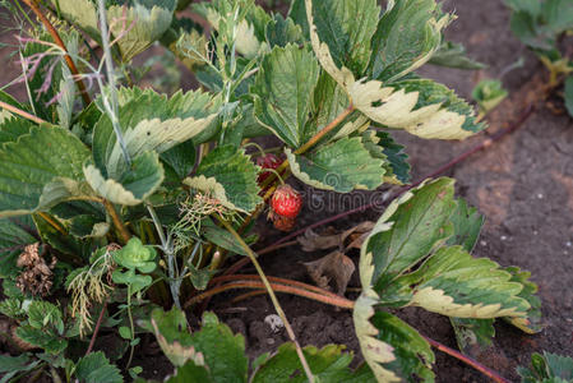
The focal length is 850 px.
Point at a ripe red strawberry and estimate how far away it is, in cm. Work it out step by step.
Position in the image: (285, 207)
Edge pixels: (282, 230), (287, 185)
Apparent size = √((287 - 282)² + (230 - 185)²) = 45 px
True size ≈ 2.7 cm
Distance = focal length · true size / apparent size = 850 · 2.7 / 45 = 51.0 cm
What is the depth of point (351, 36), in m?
0.508
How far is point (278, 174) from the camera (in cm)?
54.0
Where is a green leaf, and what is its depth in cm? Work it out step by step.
Position in the image: (466, 286)
Edge pixels: (405, 276), (528, 303)
Apparent size = √((528 - 405)² + (303 - 276)²) = 126 px
True size ≈ 7.2 cm
Distance = focal length · true size / apparent size = 850 · 7.2 / 126 = 48.6 cm
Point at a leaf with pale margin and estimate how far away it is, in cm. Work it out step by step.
Position in the image: (417, 109)
Edge pixels: (351, 91), (484, 124)
Apparent size = √((484 - 351)² + (124 - 91)²) = 137 px
True size ≈ 7.6 cm
Distance = focal length · true size / apparent size = 850 · 7.6 / 137 = 47.2 cm
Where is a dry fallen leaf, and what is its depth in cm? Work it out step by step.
Position in the image: (334, 239)
Edge pixels: (299, 243), (372, 229)
Apparent size = √((372 - 299)² + (243 - 229)²) = 74 px
True size ≈ 5.2 cm
Distance = focal length · true size / apparent size = 850 · 5.2 / 74 = 59.7 cm
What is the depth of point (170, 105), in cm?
47.8
